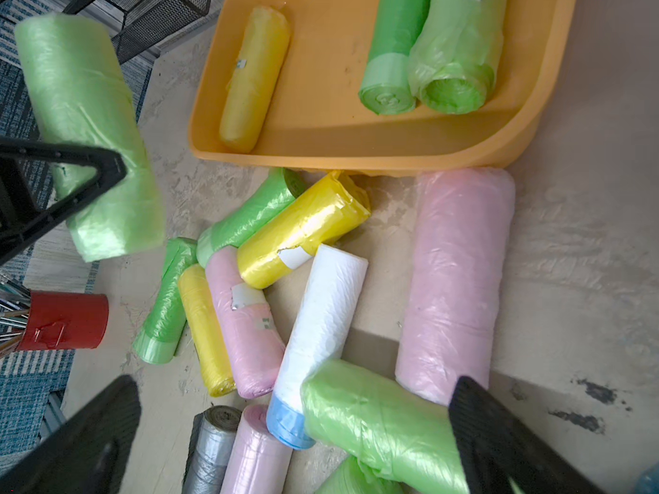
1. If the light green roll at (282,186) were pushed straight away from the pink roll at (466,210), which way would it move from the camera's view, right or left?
left
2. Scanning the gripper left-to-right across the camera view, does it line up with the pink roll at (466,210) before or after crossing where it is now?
after
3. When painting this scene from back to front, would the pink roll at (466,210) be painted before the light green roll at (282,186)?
no
